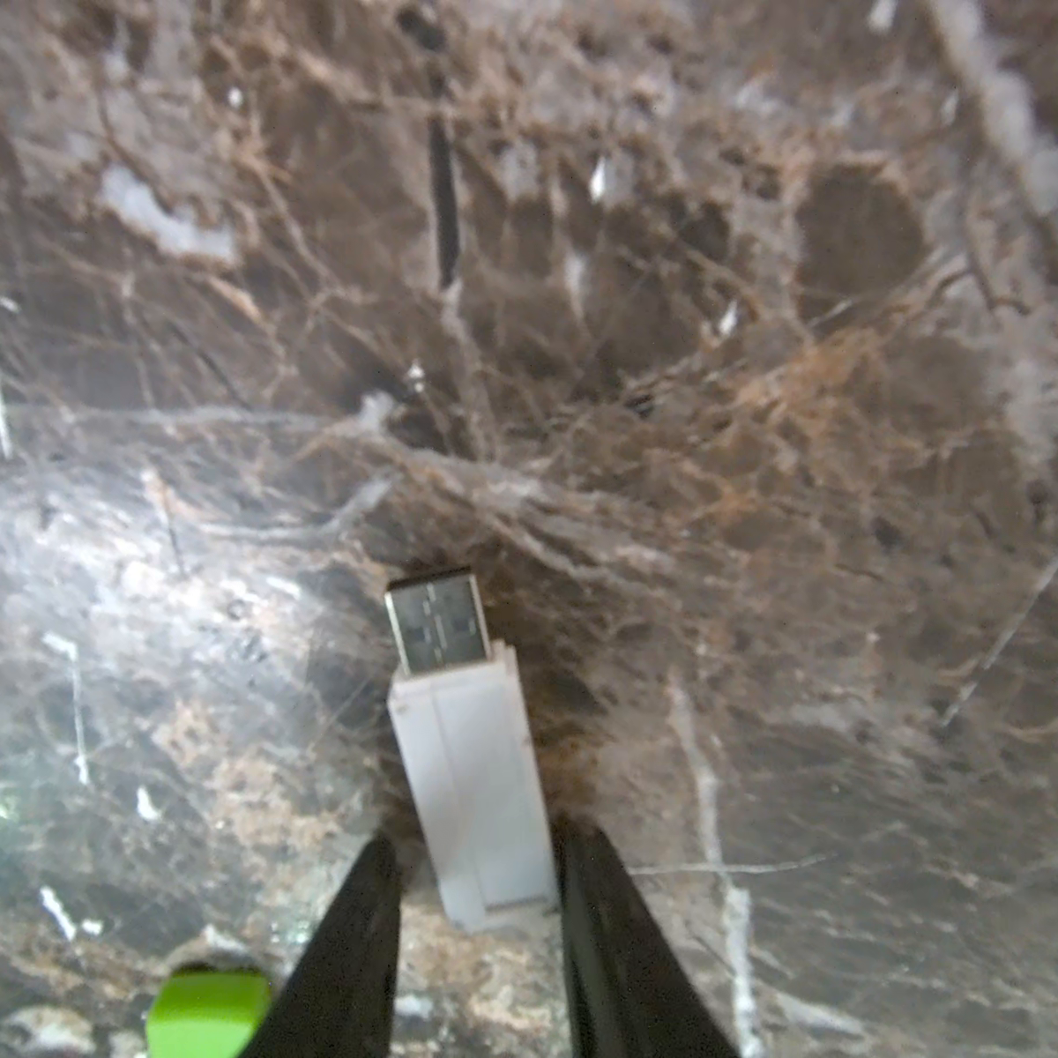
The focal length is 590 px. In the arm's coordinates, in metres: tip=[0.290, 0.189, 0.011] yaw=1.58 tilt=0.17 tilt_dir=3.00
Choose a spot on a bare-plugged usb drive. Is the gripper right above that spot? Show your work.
Bare-plugged usb drive: at (478, 813)
Spot straight below the gripper: (487, 863)
Error right in the picture ≈ -0.002 m
Error up in the picture ≈ 0.019 m
Picture right, in the arm's axes = (cos(yaw), sin(yaw)) = (cos(1.58), sin(1.58)) = (-0.009, 1.000)
Picture up, in the arm's axes = (-sin(yaw), cos(yaw)) = (-1.000, -0.009)
Move = error right · picture right + error up · picture up = -0.002 · (-0.009, 1.000) + 0.019 · (-1.000, -0.009) = (-0.019, -0.002) m
Target = tip + move = (0.290, 0.189) + (-0.019, -0.002) = (0.271, 0.187) m
Distance to move = √((-0.019)² + (-0.002)²) = 0.019 m
Lined up (within 0.02 m)? 0.019 < 0.02, so yes
